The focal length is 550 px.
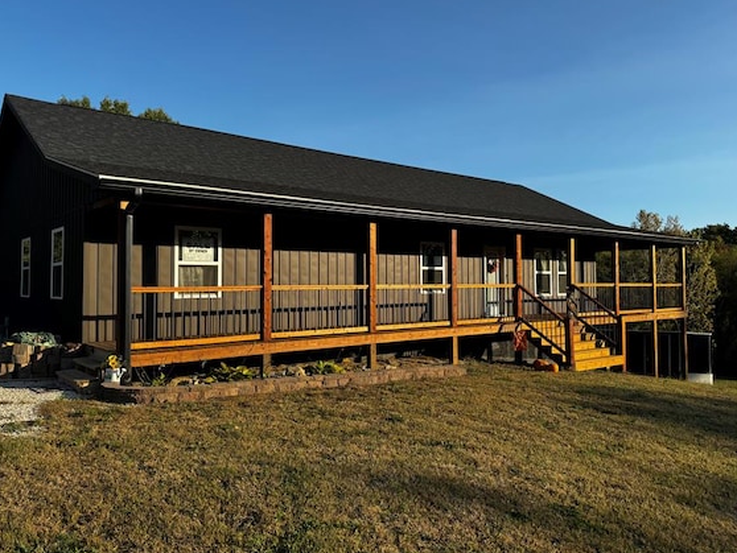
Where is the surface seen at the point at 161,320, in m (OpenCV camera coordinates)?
(-3.84, 0.81, 10.32)

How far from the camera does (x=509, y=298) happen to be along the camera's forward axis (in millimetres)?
16384

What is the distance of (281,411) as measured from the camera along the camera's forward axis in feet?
24.0

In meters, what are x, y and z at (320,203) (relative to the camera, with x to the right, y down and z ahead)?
(-0.87, -1.32, 9.92)

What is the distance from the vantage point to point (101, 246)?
10045 mm

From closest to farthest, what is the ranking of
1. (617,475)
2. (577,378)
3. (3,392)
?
(617,475) → (3,392) → (577,378)

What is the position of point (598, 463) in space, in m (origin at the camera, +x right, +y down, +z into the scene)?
(2.41, 1.95, 5.75)

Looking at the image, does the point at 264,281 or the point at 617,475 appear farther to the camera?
the point at 264,281

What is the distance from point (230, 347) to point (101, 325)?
286cm

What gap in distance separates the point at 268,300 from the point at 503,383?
461 cm

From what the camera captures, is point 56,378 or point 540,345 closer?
point 56,378

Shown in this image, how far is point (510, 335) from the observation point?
15.0 metres

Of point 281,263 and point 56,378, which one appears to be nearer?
point 56,378

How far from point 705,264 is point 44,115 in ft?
106

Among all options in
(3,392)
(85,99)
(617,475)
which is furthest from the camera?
(85,99)

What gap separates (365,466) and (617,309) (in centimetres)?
1212

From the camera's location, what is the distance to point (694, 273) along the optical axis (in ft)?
102

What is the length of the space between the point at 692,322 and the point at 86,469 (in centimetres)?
3360

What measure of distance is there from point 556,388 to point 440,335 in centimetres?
281

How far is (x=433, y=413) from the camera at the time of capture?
7.57m

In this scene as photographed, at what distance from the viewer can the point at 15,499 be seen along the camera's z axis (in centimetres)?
417

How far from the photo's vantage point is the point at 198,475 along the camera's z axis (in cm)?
482

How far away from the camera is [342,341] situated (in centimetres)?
1049
